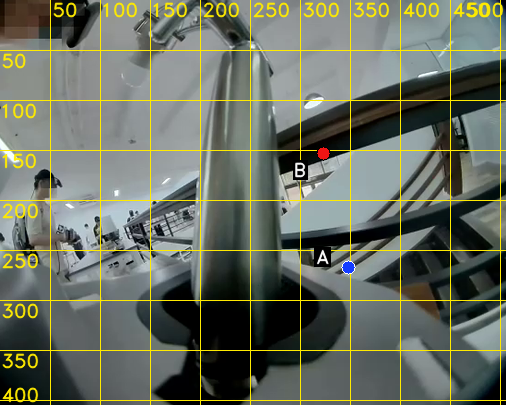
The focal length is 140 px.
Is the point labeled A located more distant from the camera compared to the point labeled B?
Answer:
yep
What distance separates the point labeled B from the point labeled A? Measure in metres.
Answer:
about 1.85 m
